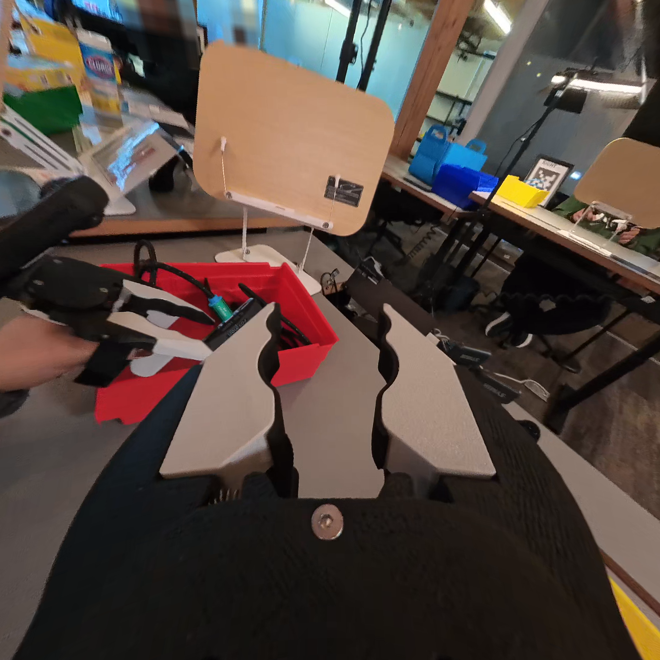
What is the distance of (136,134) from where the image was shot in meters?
0.655

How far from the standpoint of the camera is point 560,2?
259.9 cm

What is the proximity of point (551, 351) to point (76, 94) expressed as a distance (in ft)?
9.693

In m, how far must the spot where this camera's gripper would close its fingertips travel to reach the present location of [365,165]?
0.479

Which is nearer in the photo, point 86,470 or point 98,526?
point 98,526

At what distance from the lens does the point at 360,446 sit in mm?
409

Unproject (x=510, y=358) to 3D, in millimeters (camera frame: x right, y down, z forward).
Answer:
(1331, 209, 2037)

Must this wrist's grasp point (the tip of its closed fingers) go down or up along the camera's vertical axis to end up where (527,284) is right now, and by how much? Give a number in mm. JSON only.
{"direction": "up", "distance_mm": 244}

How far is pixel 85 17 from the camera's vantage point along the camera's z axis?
1973mm

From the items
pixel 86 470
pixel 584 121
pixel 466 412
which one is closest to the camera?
pixel 466 412

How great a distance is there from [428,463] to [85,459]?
1.291 feet

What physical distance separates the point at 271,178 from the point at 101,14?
3.036m

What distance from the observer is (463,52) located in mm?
3198

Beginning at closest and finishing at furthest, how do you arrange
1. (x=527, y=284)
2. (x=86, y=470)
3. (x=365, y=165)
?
(x=86, y=470) < (x=365, y=165) < (x=527, y=284)

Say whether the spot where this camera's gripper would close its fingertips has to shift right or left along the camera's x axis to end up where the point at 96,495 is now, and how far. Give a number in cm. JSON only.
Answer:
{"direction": "left", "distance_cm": 4.8}

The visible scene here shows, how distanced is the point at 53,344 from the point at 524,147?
1688mm

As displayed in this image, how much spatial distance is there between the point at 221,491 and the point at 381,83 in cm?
531.2

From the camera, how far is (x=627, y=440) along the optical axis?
1.734m

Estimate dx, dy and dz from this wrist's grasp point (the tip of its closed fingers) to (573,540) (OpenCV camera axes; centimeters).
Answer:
(4.5, 5.2, -10.2)

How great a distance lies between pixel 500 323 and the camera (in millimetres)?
2113

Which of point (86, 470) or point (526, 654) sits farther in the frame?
point (86, 470)

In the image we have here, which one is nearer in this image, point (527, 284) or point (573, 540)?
point (573, 540)

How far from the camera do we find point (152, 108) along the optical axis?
49.38 inches

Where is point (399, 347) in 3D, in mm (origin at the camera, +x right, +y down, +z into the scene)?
(25, 6, 101)

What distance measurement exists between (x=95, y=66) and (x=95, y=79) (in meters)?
0.038

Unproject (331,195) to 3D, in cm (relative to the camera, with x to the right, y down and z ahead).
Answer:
(0.4, -26.3, 54.2)

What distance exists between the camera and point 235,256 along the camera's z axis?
26.41 inches
